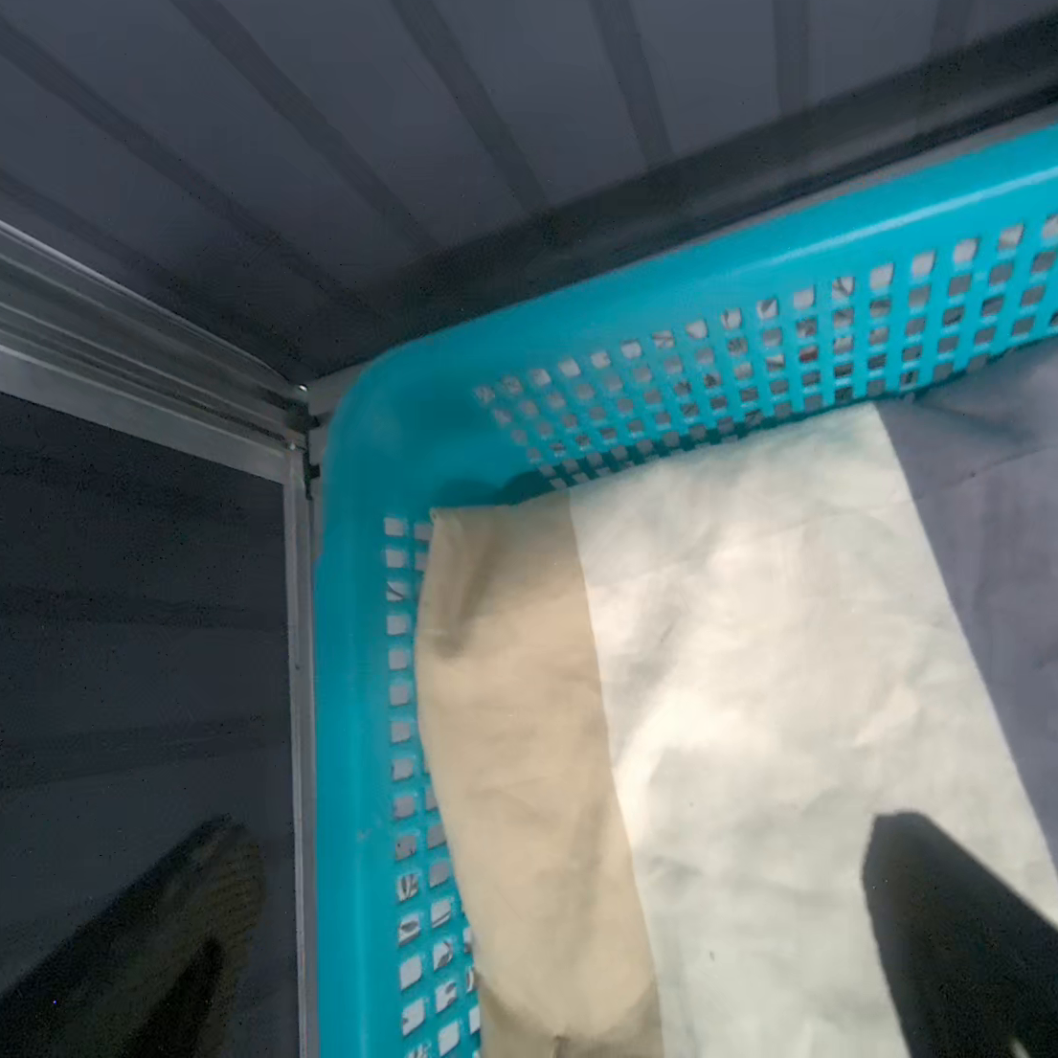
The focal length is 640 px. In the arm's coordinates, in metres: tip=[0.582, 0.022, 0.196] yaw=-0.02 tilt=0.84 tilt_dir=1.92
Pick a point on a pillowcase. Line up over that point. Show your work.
Pillowcase: at (711, 664)
Spot straight below the gripper: (696, 764)
Error right in the picture ≈ 0.007 m
Error up in the picture ≈ 0.027 m
Picture right, in the arm's axes = (cos(yaw), sin(yaw)) = (cos(-0.02), sin(-0.02)) = (1.000, -0.020)
Picture up, in the arm's axes = (-sin(yaw), cos(yaw)) = (0.020, 1.000)
Move = error right × picture right + error up × picture up = 0.007 × (1.000, -0.020) + 0.027 × (0.020, 1.000) = (0.008, 0.027) m
Target = tip + move = (0.582, 0.022) + (0.008, 0.027) = (0.590, 0.049) m
Distance to move = √(0.008² + 0.027²) = 0.028 m
Lined up before moving (within 0.02 m)? 0.028 ≥ 0.02, so no
